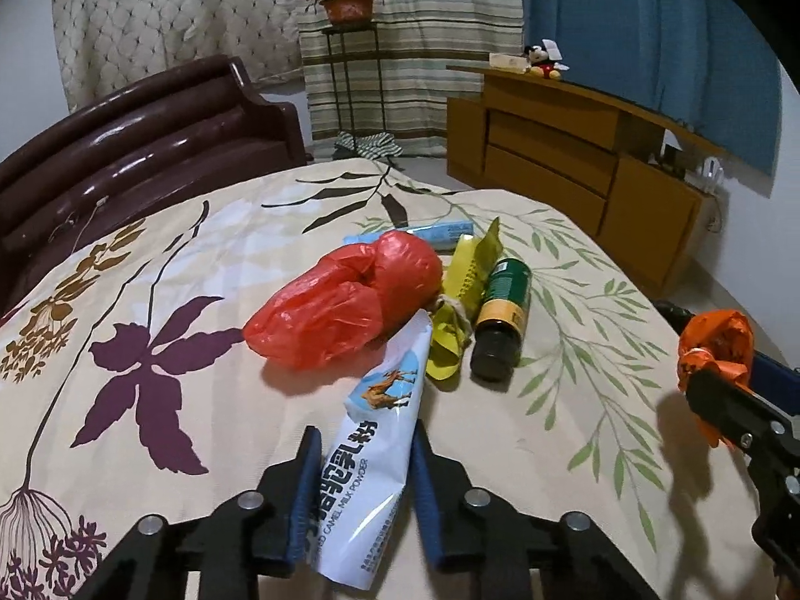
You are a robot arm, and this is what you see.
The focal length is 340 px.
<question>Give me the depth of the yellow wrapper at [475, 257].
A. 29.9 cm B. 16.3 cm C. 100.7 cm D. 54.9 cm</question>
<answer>B</answer>
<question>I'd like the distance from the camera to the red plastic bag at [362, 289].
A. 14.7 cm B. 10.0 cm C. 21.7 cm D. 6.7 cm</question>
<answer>A</answer>
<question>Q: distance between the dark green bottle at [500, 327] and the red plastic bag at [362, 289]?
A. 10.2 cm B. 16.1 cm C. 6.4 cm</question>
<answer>C</answer>
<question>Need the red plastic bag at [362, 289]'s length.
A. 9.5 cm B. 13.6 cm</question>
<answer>A</answer>
